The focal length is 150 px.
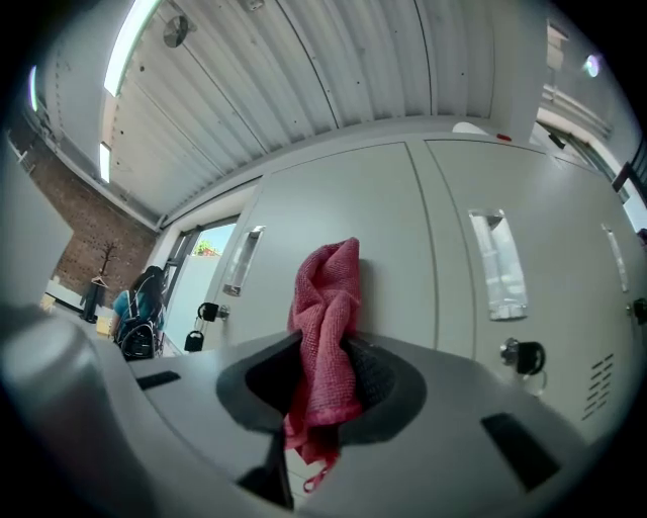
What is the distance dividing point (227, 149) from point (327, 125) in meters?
1.054

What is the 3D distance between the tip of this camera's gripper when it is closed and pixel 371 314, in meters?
0.045

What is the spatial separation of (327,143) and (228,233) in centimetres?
166.1

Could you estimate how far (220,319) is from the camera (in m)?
0.168

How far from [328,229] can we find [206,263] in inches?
88.42

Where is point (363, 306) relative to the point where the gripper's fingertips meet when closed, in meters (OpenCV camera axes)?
(0.039, -0.014, 0.011)

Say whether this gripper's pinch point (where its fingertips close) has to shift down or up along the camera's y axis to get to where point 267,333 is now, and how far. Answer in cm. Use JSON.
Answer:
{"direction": "down", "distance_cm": 2.2}

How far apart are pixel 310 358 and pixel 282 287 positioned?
87mm

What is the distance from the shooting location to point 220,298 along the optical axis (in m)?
0.185

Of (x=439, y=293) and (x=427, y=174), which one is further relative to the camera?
(x=427, y=174)

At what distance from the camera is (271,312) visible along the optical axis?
146mm

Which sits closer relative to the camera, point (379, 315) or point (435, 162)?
point (379, 315)

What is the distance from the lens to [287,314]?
13.9cm

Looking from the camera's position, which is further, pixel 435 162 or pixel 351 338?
pixel 435 162

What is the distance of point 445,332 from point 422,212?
0.357 ft

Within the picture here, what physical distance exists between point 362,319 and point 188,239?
11.647 ft

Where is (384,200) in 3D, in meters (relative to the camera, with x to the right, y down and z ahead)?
(0.066, -0.062, 0.156)

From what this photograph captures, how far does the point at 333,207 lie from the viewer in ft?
0.586

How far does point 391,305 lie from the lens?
0.110 metres

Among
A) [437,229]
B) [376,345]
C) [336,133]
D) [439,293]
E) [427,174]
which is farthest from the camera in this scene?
[336,133]

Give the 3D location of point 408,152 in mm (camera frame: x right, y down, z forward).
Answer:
(122, -150, 177)

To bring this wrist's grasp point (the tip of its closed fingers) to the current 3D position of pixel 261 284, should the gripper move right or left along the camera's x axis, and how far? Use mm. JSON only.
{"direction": "left", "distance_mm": 65}

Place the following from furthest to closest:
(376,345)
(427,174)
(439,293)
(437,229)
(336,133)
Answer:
(336,133) → (427,174) → (437,229) → (439,293) → (376,345)

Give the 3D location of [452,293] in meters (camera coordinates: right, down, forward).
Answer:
(0.098, 0.028, 0.095)

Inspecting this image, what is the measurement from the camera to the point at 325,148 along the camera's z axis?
1027mm

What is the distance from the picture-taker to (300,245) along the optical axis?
0.171 metres

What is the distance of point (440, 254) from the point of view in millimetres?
111
